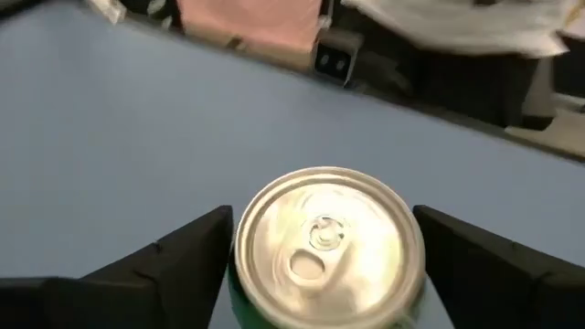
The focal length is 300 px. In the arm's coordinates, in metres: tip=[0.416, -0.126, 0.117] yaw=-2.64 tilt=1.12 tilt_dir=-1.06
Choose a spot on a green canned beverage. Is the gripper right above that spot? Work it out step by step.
Green canned beverage: pixel (325, 273)
Spot straight below the gripper: (322, 218)
Offset right in the image ≈ -0.001 m
Offset up in the image ≈ -0.026 m
Image right, in the arm's axes = (cos(yaw), sin(yaw)) = (cos(-2.64), sin(-2.64)) = (-0.877, -0.481)
Image up, in the arm's axes = (-sin(yaw), cos(yaw)) = (0.481, -0.877)
Move = offset right * image right + offset up * image up = -0.001 * (-0.877, -0.481) + (-0.026) * (0.481, -0.877) = (-0.012, 0.023) m
Goal = tip + move = (0.416, -0.126) + (-0.012, 0.023) = (0.404, -0.103) m
Length of the move = sqrt((-0.012)^2 + 0.023^2) = 0.026 m
Lined up (within 0.02 m)? 0.026 >= 0.02, so no
